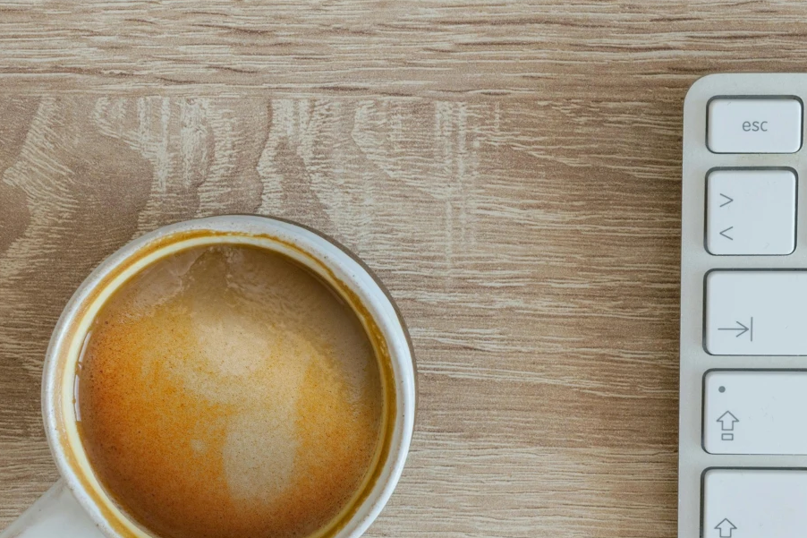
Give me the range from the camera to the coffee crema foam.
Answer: 26.0 cm from the camera.
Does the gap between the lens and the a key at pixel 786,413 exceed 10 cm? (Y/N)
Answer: Y
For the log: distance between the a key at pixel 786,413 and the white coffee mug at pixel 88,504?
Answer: About 12.1 cm.
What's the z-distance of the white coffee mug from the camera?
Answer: Somewhere near 25.1 cm.
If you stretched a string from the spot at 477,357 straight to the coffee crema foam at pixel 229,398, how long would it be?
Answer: Around 4.7 cm, point to point.
